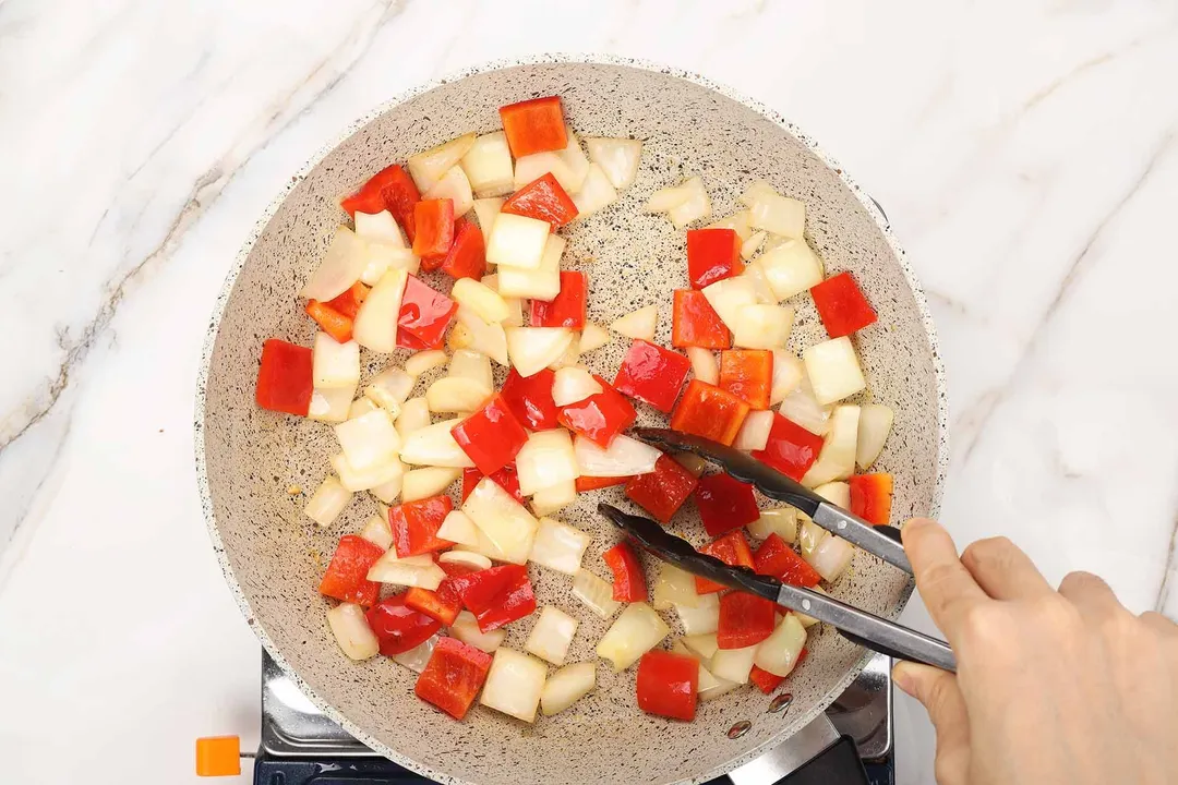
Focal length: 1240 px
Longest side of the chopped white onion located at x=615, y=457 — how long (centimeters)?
I'd guess 3.5 cm.
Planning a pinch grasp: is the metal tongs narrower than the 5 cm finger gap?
Yes.
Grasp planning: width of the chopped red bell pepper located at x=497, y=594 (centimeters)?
Best guess: 2.5 cm.
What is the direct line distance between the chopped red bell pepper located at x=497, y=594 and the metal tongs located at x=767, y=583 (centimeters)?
It comes to 12.0 cm.
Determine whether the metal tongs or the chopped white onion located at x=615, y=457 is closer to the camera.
Closer: the metal tongs
